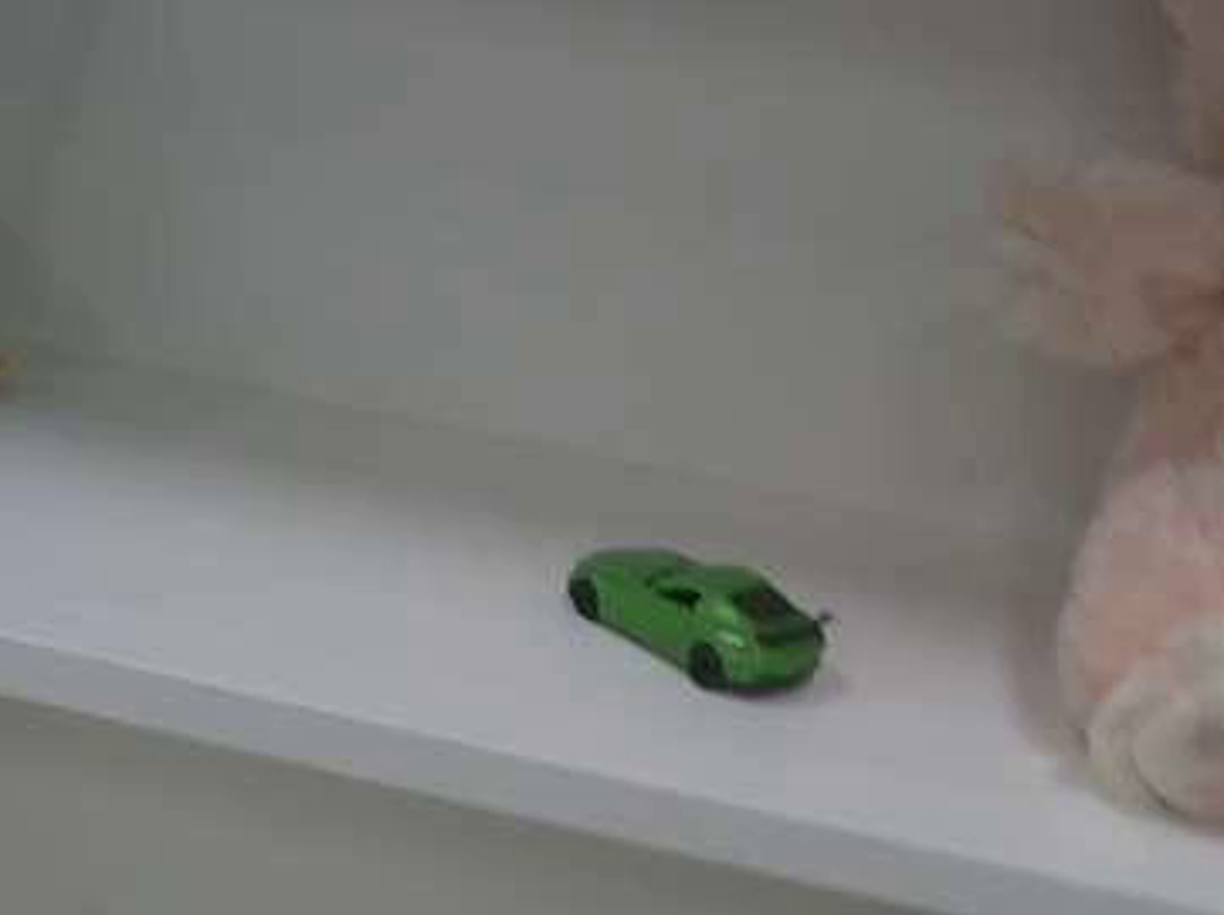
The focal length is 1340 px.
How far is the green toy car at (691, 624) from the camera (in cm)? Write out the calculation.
Actual span ≈ 3.4 cm
Edge pixels: (668, 664), (727, 565)
Span in the image = √((727 − 668)² + (664 − 565)²) = 115 px
Depth = focal length × actual span ÷ span in the image = 1340 × 3.4 ÷ 115 = 39.6 cm
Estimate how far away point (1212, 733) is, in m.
0.32
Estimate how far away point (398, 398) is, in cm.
58.6
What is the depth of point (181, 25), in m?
0.54
